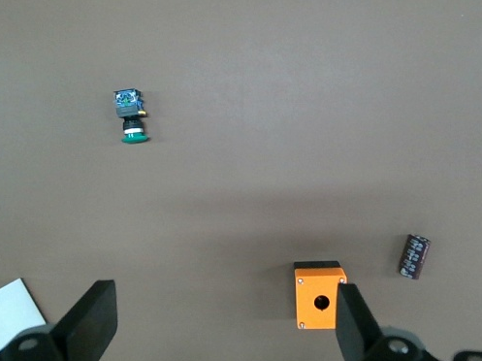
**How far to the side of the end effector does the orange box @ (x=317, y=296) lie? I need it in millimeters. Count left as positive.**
-105

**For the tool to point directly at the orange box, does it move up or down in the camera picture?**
down

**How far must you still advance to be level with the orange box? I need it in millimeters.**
356

